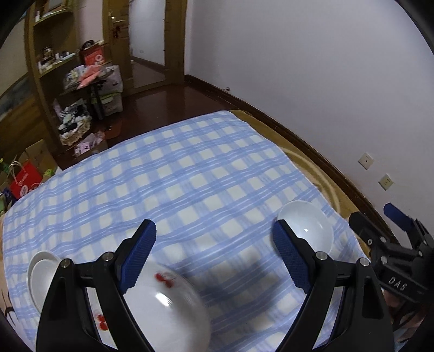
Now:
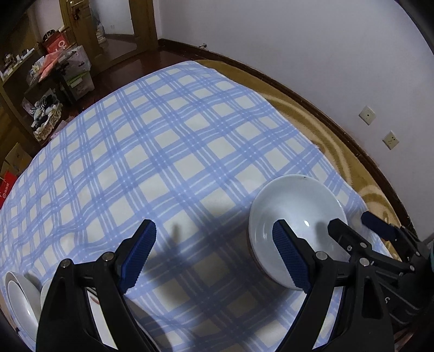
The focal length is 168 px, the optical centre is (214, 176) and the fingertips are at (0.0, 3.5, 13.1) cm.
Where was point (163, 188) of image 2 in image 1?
[195, 216]
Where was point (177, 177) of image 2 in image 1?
[205, 209]
